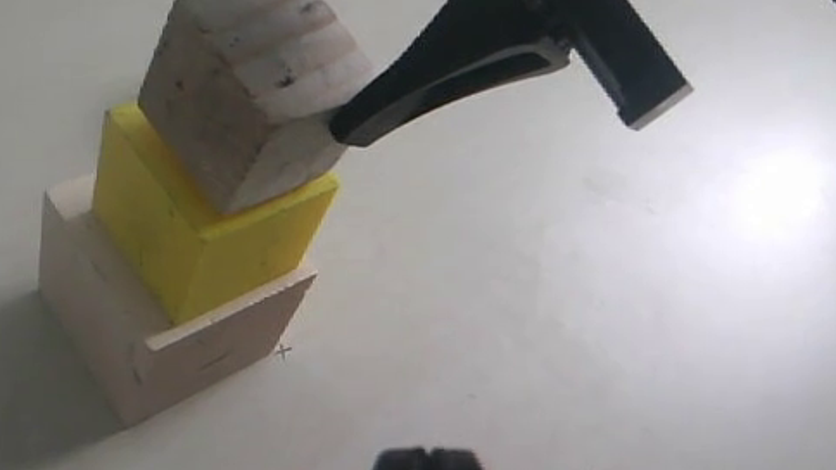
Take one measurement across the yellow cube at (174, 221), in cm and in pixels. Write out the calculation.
True span ≈ 7.9 cm
Opposite edges: (95, 193), (297, 265)
Span in pixels = √((297 - 95)² + (265 - 193)²) = 214 px
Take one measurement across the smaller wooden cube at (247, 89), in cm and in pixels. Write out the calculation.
True span ≈ 6.7 cm
Opposite edges: (171, 146), (338, 21)
Span in pixels = √((338 - 171)² + (146 - 21)²) = 209 px
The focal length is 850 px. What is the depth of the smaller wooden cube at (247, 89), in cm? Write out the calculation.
Depth = focal length · true span / span in pixels = 850 · 6.7 / 209 = 27.2 cm
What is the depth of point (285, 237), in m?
0.315
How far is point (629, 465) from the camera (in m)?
0.466
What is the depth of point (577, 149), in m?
0.580
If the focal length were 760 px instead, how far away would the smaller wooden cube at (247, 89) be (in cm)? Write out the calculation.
Depth = focal length · true span / span in pixels = 760 · 6.7 / 209 = 24.4 cm
